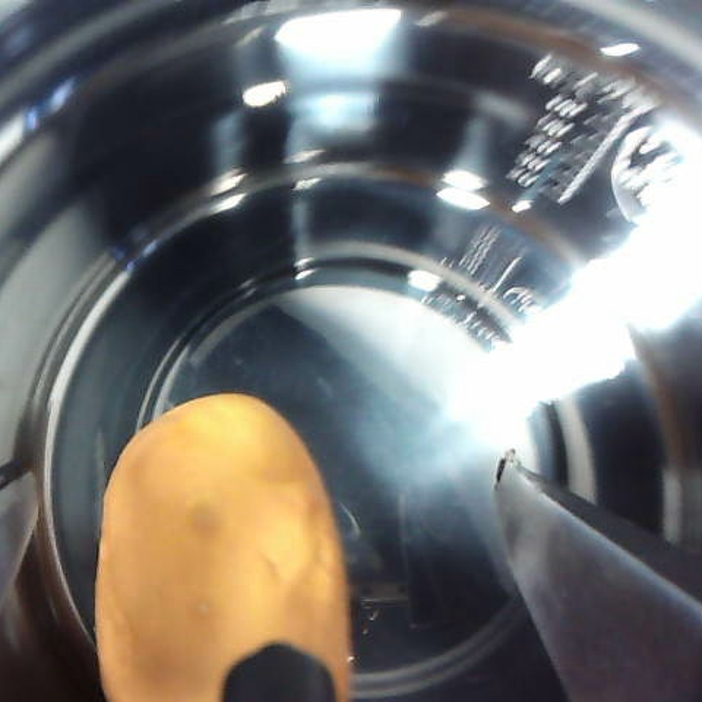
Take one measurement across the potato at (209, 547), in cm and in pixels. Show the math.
Physical size: about 5.5 cm
Opposite edges: (100, 547), (342, 547)
Apparent size = 342 - 100 = 242 px
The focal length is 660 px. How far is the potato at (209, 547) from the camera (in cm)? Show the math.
Distance = focal length * physical size / apparent size = 660 * 5.5 / 242 = 15.0 cm
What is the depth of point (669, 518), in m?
0.188
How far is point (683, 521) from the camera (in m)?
0.186
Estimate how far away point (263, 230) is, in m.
0.232
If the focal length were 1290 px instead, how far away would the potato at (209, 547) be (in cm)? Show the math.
Distance = focal length * physical size / apparent size = 1290 * 5.5 / 242 = 29.3 cm
